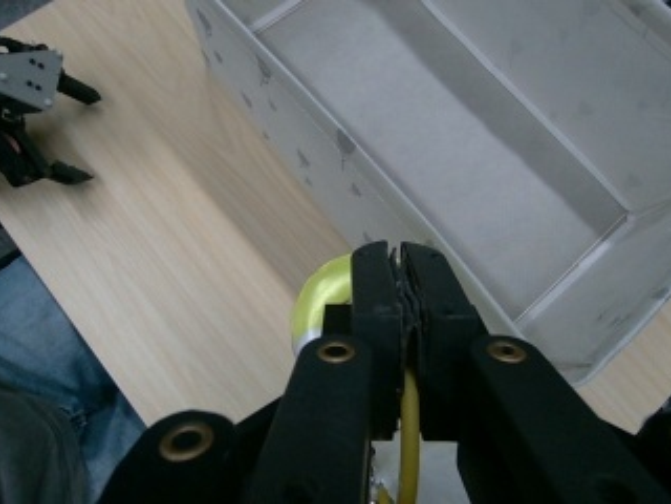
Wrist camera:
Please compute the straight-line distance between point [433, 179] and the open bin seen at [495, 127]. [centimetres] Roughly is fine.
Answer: I get 10 centimetres.
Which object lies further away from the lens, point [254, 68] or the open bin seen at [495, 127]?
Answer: The open bin seen at [495, 127] is more distant.
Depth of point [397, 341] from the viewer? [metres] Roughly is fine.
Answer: It's roughly 0.08 metres from the lens.
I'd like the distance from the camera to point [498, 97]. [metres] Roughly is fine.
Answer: It's about 0.53 metres away.
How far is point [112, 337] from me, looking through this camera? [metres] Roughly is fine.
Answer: It's 0.47 metres away.
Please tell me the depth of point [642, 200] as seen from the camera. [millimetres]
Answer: The depth is 476 millimetres.
